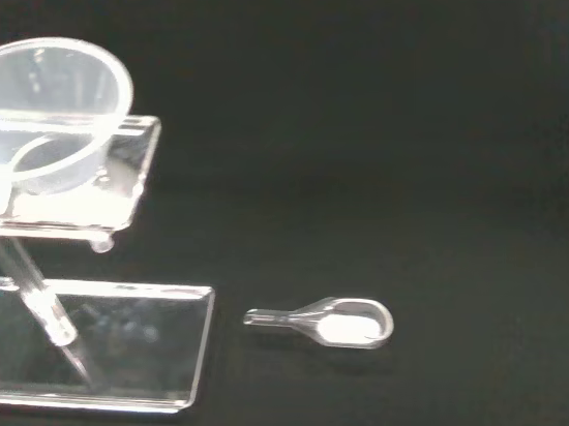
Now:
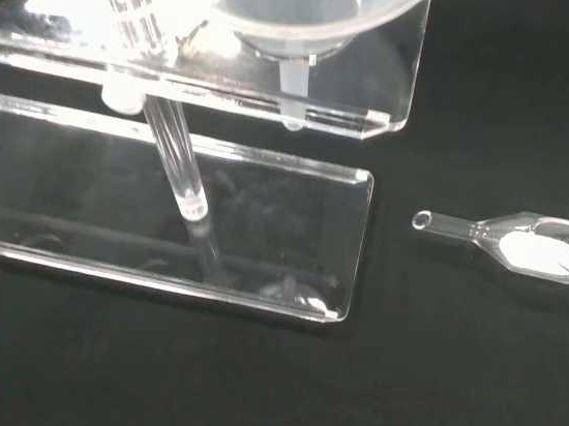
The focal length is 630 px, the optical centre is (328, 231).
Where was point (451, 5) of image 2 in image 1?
[274, 156]
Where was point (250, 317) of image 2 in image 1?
[111, 417]
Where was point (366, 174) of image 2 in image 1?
[208, 289]
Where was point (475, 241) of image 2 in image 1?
[292, 326]
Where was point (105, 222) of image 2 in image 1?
out of view
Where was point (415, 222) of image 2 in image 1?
[245, 319]
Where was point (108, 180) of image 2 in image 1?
out of view
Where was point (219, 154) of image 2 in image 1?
[84, 292]
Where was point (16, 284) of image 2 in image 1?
out of view
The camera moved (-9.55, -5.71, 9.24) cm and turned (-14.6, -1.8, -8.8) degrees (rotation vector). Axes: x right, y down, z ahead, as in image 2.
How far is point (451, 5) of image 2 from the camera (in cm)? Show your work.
In image 1: (274, 156)
Lens distortion: small
With the camera's turn undone = (274, 156) rotated by (14.6, 1.8, 8.8) degrees = (317, -21)
Parallax in x = 317 - 451 = -134 px
Pixels from centre = 317 - 328 = -11 px
Depth = (focal length * move right - pixels from centre * move ahead) / parallax = (630 * (-9.55) - (-11) * 9.24) / (-134) = (-6016.5 - (-101.64)) / (-134) = -5914.86 / (-134) = 44.1 cm
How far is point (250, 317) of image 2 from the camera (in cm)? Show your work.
In image 1: (111, 417)
Lens distortion: small
With the camera's turn undone = (111, 417) rotated by (14.6, 1.8, 8.8) degrees = (127, 219)
Parallax in x = 127 - 250 = -123 px
Pixels from centre = 127 - 328 = -201 px
Depth = (focal length * move right - pixels from centre * move ahead) / parallax = (630 * (-9.55) - (-201) * 9.24) / (-123) = (-6016.5 - (-1857.24)) / (-123) = -4159.26 / (-123) = 33.8 cm
